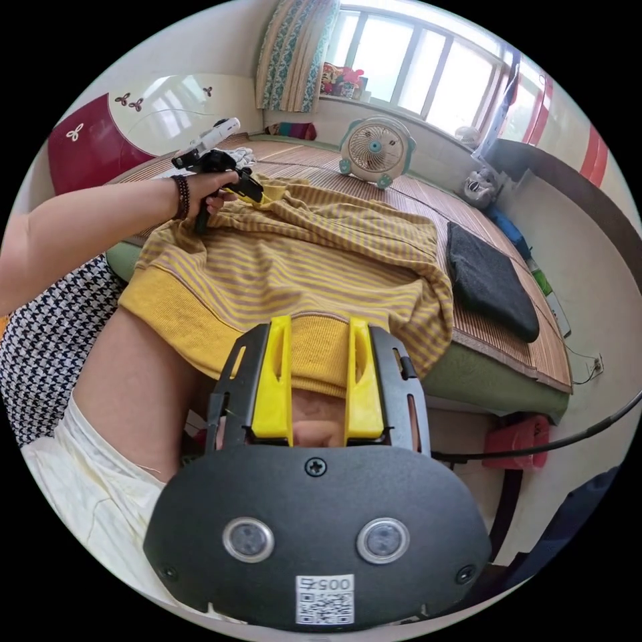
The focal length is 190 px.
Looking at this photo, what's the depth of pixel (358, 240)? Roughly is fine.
The camera is 41 cm from pixel (358, 240).

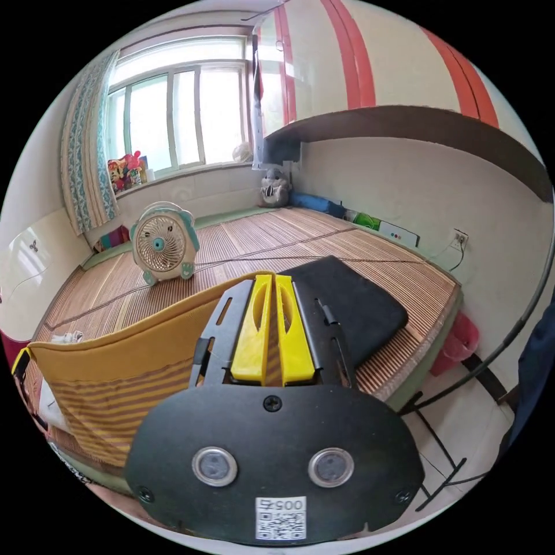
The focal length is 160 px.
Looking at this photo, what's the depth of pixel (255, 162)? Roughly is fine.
The camera is 136 cm from pixel (255, 162).

